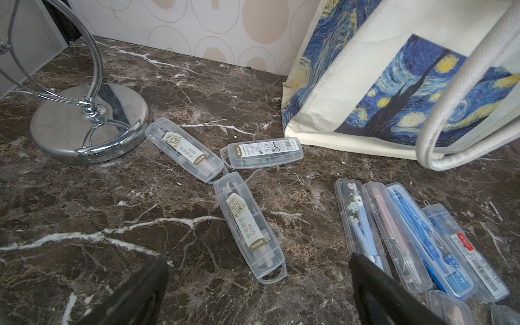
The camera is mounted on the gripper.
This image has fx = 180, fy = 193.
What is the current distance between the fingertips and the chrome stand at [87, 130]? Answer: approx 30.1 centimeters
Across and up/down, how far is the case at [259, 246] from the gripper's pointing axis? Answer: It's 0.1 centimeters to the right and 9.4 centimeters down in the gripper's frame.
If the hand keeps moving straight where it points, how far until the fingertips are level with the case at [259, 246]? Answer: It's 8.8 centimeters.
